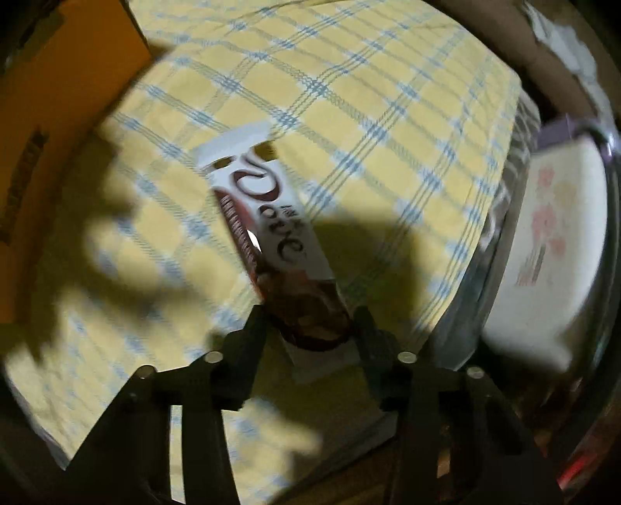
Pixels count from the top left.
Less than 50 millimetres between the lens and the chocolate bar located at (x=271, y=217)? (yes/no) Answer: No
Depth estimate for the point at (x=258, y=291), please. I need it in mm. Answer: 115 millimetres
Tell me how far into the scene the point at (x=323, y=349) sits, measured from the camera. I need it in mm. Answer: 119 millimetres
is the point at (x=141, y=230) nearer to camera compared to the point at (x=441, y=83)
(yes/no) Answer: Yes
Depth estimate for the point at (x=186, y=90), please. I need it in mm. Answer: 128 millimetres
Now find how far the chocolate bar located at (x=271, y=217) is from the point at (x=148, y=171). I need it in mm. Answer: 95 millimetres
